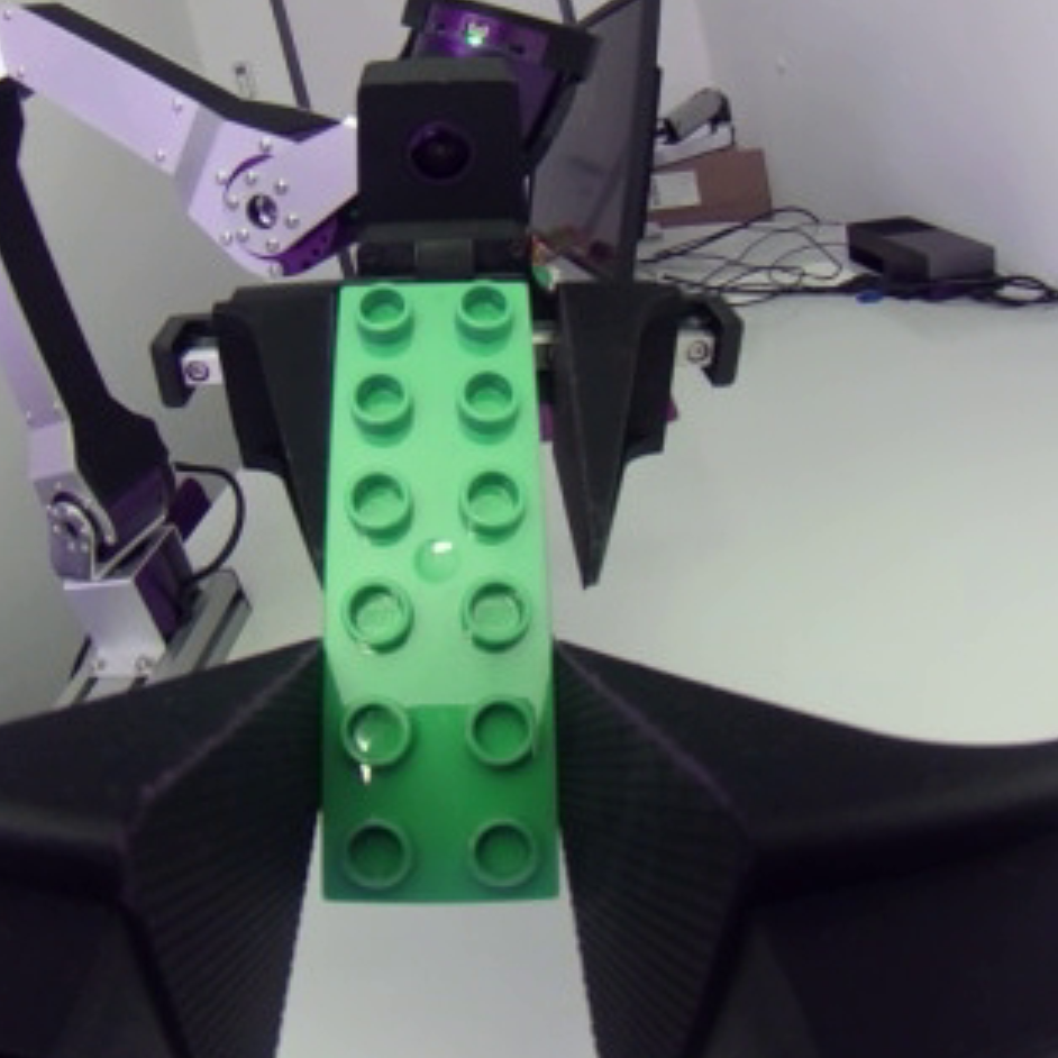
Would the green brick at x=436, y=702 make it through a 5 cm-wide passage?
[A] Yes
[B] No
A
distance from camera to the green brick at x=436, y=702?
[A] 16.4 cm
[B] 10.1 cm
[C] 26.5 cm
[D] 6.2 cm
B
